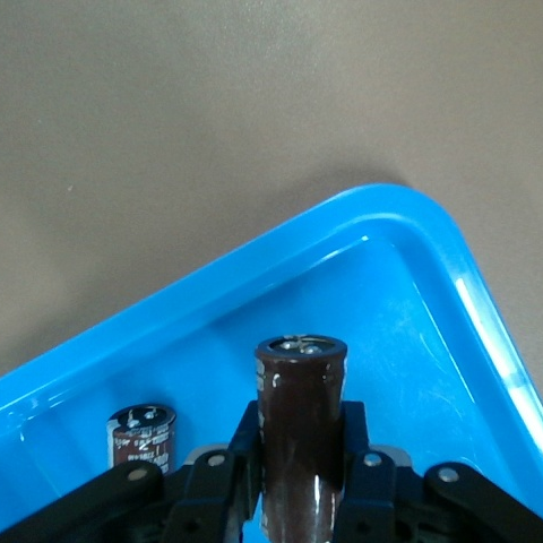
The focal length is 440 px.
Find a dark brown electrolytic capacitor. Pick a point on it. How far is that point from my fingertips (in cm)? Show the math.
Where the fingertips would meet: pixel (305, 442), depth ≈ 16.4 cm
Dark brown electrolytic capacitor: pixel (302, 390), depth ≈ 12.7 cm
Forward = object depth - fingertip depth = 12.7 - 16.4 = -3.7 cm
Right of the fingertips ≈ 0.2 cm
Down from the fingertips ≈ -2.9 cm
Total distance = sqrt(forward^2 + right^2 + down^2) = sqrt((-3.7)^2 + 0.2^2 + (-2.9)^2) = 4.7 cm
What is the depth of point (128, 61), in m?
0.19
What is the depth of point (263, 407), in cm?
13.3
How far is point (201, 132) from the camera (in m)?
0.20
